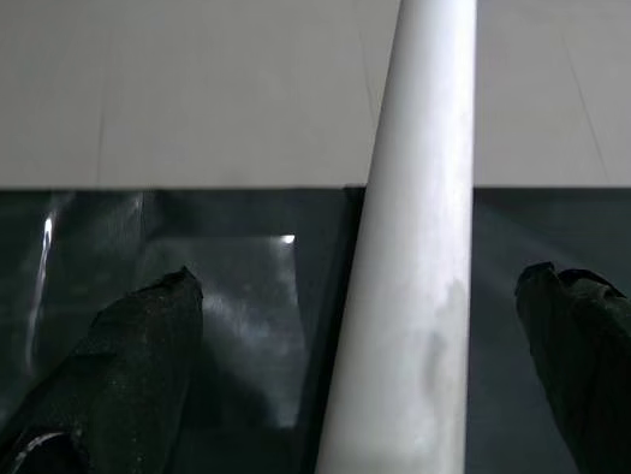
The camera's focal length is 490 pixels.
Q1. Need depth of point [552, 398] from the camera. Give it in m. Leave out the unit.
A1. 0.085

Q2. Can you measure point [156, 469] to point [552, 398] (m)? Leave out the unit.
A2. 0.068

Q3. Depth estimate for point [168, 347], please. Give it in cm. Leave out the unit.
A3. 8.1

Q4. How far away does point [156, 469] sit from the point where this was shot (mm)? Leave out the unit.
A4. 78

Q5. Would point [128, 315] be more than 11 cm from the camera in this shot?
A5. No.

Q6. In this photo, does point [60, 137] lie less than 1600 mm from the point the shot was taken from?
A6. Yes.

